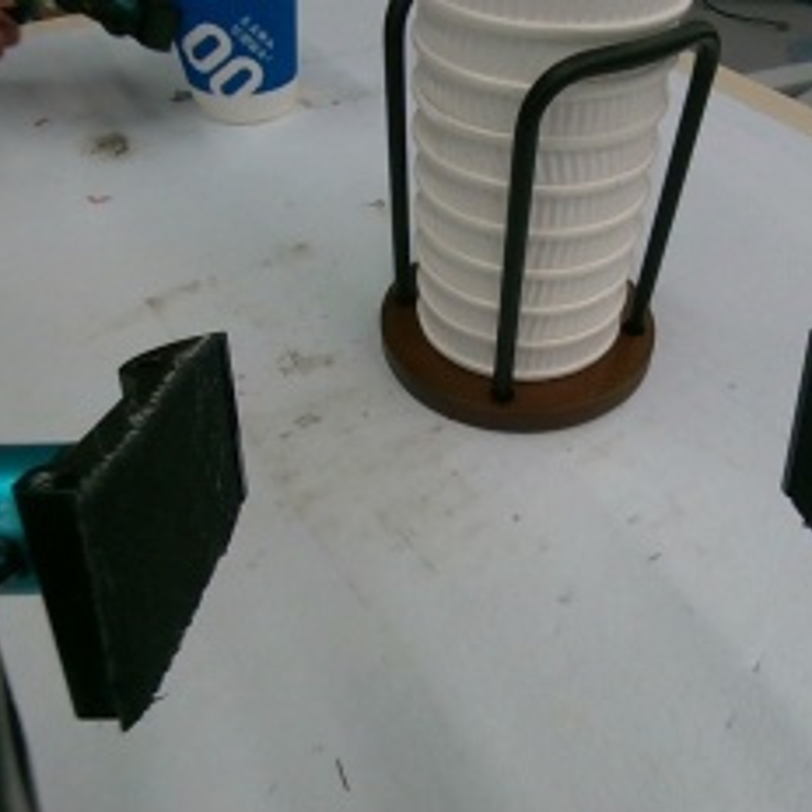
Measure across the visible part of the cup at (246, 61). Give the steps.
Actual size ≈ 5.9 cm
Edges: (183, 61), (295, 61)
Size in pixels = 295 - 183 = 112 px
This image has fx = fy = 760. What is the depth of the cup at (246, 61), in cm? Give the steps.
Distance from the camera = focal length × actual size / size in pixels = 760 × 5.9 / 112 = 40.0 cm
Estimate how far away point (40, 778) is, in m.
0.188
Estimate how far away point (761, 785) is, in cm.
19.1
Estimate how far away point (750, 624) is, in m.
0.222
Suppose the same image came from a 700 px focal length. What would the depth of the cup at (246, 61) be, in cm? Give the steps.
Distance from the camera = focal length × actual size / size in pixels = 700 × 5.9 / 112 = 36.9 cm
